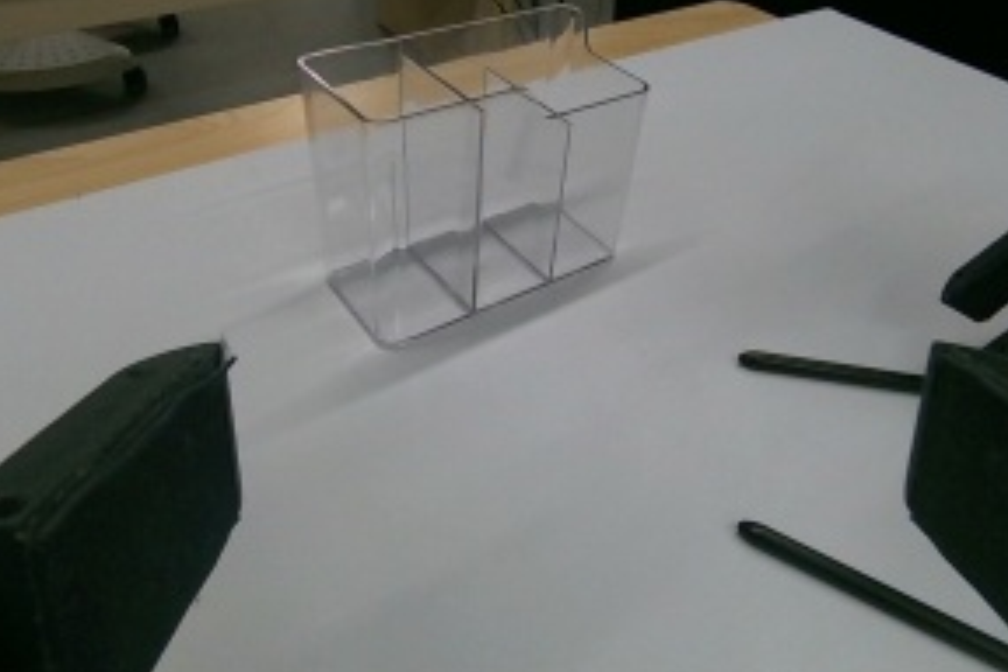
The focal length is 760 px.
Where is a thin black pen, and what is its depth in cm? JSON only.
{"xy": [887, 600], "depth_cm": 23.1}
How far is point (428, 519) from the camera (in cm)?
25.1
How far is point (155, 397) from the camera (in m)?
0.078
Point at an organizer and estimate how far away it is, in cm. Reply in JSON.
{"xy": [474, 120], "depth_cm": 26.3}
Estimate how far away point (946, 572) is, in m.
0.246
